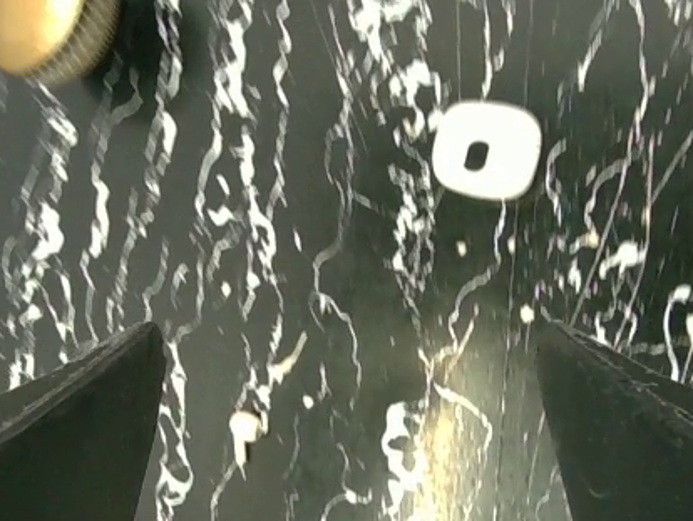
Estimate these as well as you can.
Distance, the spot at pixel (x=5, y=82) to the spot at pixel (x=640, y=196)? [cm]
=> 49.7
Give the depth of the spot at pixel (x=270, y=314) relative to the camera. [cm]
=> 40.2
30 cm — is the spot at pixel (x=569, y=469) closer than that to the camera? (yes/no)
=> Yes.
